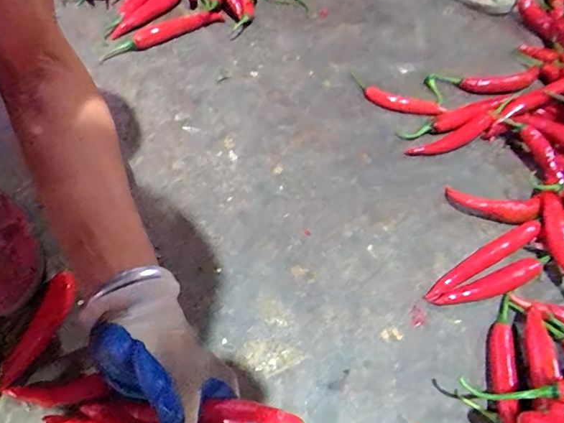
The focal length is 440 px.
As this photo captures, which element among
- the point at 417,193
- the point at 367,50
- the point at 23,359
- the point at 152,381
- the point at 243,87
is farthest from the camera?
the point at 367,50

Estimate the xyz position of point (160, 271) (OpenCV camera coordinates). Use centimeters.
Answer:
(-8.2, 4.1, 29.7)

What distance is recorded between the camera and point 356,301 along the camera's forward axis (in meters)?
0.388

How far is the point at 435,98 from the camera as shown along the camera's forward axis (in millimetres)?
529

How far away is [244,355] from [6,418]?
0.598 feet

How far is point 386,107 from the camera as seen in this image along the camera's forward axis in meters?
0.518

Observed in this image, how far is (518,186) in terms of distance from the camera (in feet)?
1.490

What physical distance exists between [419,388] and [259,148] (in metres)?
0.282

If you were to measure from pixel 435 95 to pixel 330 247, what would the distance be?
25.0cm

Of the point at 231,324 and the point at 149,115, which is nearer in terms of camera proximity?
the point at 231,324

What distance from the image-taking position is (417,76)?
21.65 inches

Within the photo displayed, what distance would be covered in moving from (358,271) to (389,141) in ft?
0.543

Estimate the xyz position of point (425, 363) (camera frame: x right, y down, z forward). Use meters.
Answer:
(0.121, 0.128, 0.364)

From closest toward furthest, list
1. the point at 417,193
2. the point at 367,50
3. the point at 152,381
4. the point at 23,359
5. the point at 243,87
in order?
the point at 152,381, the point at 23,359, the point at 417,193, the point at 243,87, the point at 367,50

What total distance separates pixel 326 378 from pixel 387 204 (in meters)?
0.183

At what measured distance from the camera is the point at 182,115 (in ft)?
1.655

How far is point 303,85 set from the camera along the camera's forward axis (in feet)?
1.750

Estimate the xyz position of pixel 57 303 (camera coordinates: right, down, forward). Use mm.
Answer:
(-188, 77, 368)

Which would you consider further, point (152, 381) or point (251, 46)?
point (251, 46)

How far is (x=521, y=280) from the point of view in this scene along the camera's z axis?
0.381 metres

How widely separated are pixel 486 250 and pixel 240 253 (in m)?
0.230

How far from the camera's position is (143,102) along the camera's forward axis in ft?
1.677

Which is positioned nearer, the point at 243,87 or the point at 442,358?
the point at 442,358
